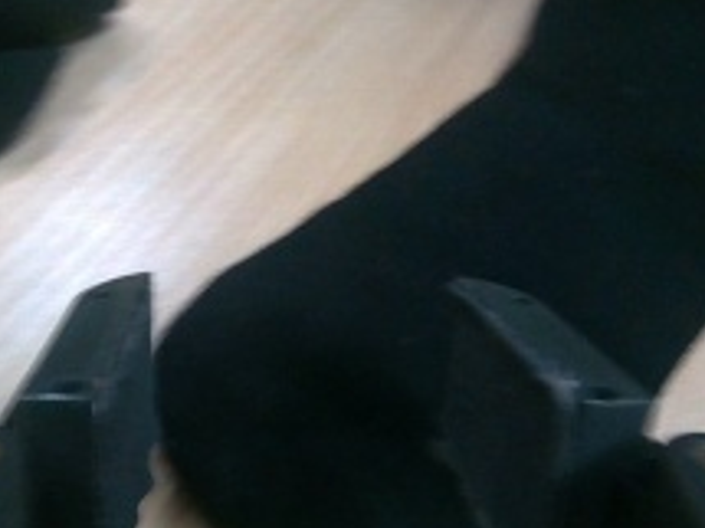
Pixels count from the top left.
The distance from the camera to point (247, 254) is 15 cm.
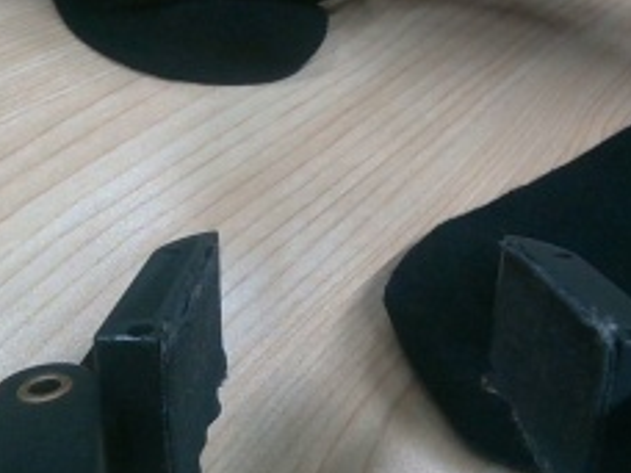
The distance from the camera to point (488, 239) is 16 cm.
